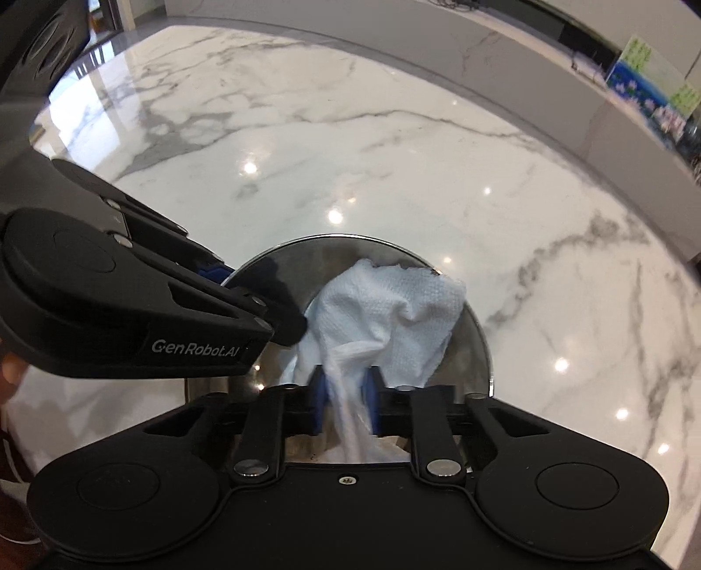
The spot at pixel 245,251 lies at roughly 9.0in from the camera.
The spot at pixel 333,368 is at a depth of 5.2in.
Out of the spot at pixel 161,235 and the spot at pixel 393,77, closest to the camera is the spot at pixel 161,235.
